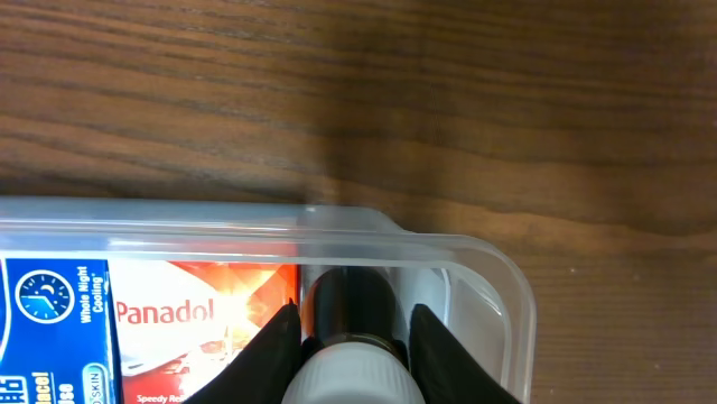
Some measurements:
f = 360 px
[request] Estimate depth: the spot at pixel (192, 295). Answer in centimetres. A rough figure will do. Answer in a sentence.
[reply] The depth of the spot at pixel (192, 295) is 14 cm.
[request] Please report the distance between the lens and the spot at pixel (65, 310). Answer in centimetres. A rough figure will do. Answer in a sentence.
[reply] The range from the camera to the spot at pixel (65, 310) is 13 cm.
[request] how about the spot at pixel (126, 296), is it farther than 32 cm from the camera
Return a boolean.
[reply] False
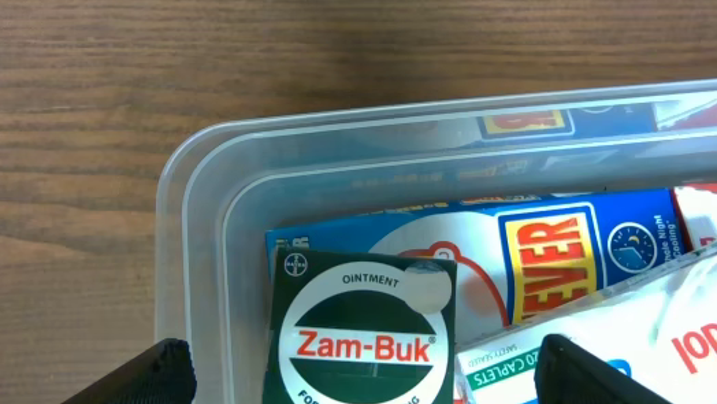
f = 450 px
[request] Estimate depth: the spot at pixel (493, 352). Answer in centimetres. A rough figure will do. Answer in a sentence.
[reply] The depth of the spot at pixel (493, 352) is 15 cm.
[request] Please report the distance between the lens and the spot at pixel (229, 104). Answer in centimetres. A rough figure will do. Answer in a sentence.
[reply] The range from the camera to the spot at pixel (229, 104) is 22 cm.
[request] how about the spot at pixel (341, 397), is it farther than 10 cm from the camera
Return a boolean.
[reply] True
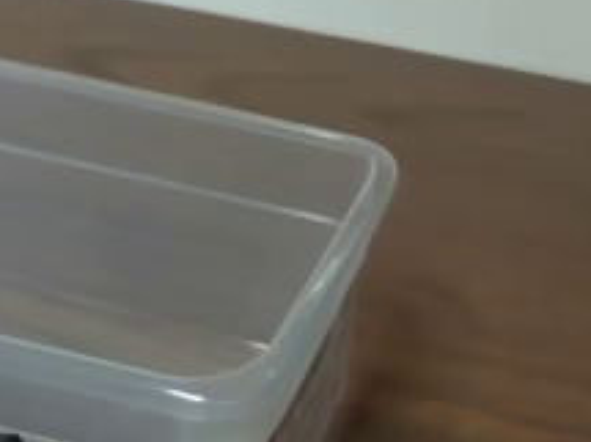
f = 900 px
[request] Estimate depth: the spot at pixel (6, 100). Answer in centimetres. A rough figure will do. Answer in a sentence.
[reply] The depth of the spot at pixel (6, 100) is 33 cm.
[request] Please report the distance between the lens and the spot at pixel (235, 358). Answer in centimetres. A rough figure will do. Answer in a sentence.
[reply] The range from the camera to the spot at pixel (235, 358) is 36 cm.
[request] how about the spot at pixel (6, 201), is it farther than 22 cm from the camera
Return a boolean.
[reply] True
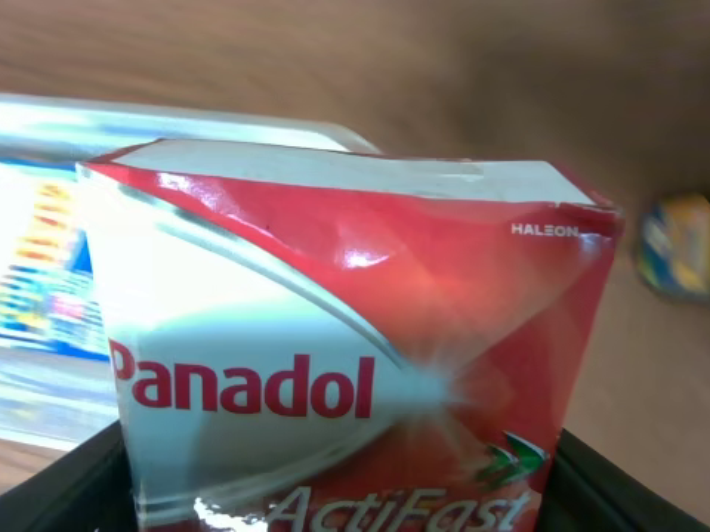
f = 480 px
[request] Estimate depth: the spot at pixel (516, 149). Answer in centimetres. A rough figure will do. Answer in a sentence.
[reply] The depth of the spot at pixel (516, 149) is 26 cm.
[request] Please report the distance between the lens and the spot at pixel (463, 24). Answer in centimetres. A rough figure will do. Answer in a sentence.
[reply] The range from the camera to the spot at pixel (463, 24) is 26 cm.
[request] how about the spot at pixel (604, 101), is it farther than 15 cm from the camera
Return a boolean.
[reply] True
